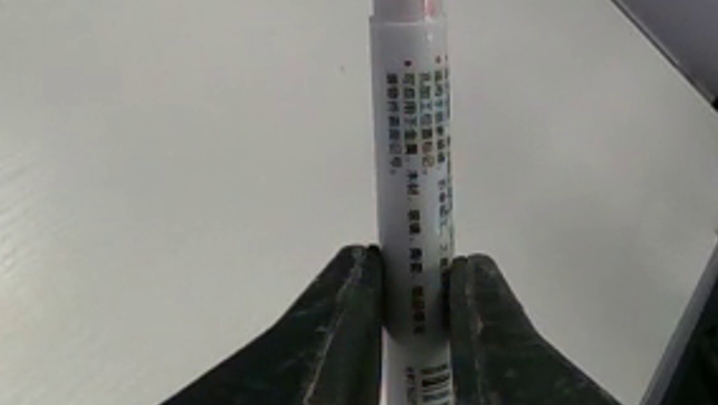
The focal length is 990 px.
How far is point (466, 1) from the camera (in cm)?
64.5
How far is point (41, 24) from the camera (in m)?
0.433
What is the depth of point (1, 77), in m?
0.406
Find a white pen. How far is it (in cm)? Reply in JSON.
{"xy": [410, 21], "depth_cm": 13.7}
